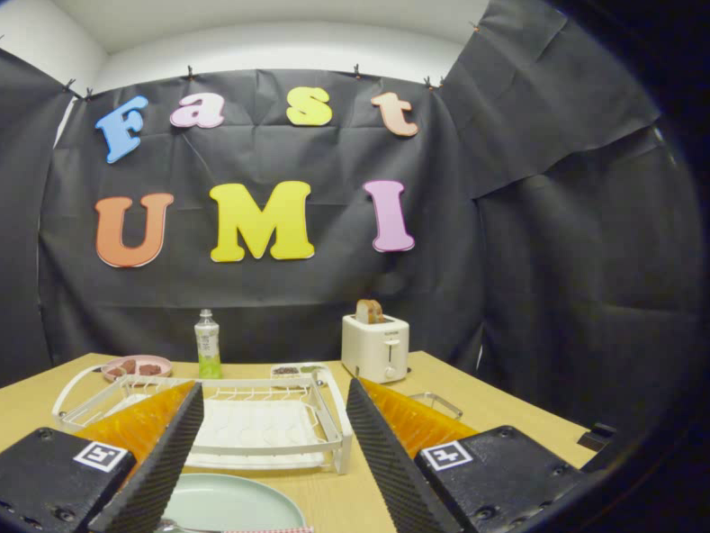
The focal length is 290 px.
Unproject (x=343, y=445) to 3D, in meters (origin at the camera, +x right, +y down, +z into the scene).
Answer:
(0.002, 0.234, 0.274)

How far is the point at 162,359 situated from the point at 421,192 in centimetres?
116.5

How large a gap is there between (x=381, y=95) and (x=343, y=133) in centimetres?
35.4

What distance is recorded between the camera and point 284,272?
96.7 cm

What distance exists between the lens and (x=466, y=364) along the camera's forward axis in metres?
1.141

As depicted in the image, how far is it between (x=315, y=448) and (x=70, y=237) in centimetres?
117.4

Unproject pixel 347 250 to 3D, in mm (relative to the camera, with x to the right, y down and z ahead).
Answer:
(-24, -64, 1035)

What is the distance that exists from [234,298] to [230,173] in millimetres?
525

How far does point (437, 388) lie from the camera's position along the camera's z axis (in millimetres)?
623

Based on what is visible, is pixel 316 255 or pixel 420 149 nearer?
pixel 316 255

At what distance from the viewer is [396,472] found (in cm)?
7.2

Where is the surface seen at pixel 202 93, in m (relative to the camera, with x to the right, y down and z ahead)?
(-0.586, -0.881, 0.906)

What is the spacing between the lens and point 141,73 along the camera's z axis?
799 mm

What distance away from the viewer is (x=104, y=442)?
0.167 ft

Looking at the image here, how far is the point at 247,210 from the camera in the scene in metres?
0.951

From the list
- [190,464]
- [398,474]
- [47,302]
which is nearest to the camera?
[398,474]

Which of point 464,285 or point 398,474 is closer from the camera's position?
point 398,474

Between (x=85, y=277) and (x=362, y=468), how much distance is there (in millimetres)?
1119

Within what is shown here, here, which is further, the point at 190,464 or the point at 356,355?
the point at 356,355

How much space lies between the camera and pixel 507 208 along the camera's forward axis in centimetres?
97.7

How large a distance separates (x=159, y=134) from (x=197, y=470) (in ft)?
4.109

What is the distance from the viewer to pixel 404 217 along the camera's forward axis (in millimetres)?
1108

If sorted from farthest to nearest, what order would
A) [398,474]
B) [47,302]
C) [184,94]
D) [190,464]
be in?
[184,94], [47,302], [190,464], [398,474]
